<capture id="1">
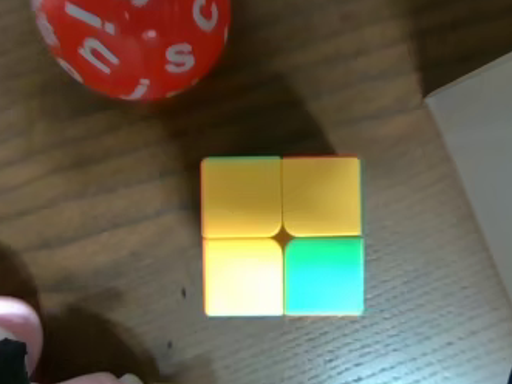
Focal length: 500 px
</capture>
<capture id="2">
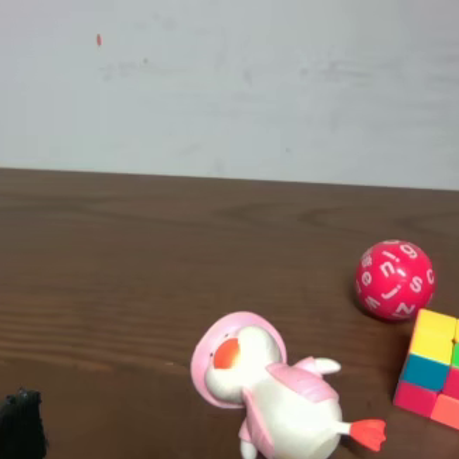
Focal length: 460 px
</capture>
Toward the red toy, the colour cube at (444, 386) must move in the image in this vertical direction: up.
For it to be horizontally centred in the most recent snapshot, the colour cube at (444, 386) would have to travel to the left.
